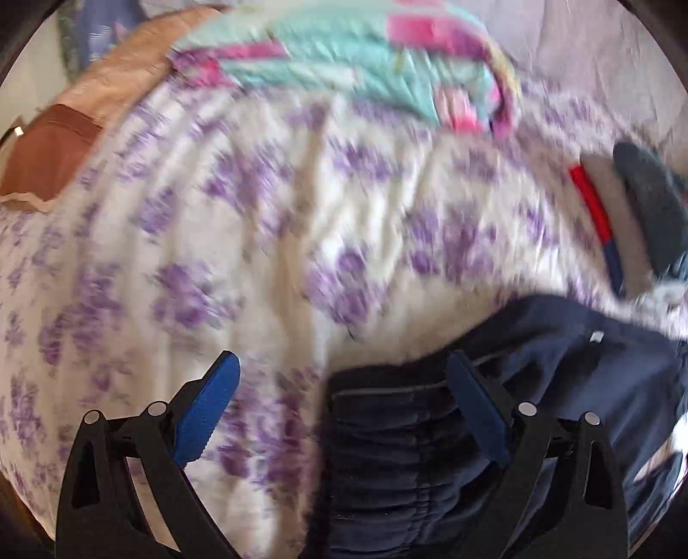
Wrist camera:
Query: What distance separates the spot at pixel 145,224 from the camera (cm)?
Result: 13.9 centimeters
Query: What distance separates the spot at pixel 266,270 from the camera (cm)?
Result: 13.7 centimeters
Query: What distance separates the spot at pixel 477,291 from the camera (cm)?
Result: 14.1 centimeters
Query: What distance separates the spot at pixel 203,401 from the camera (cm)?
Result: 7.4 centimeters
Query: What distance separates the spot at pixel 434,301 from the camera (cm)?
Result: 13.9 centimeters
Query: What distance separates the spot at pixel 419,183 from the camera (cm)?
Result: 17.4 centimeters
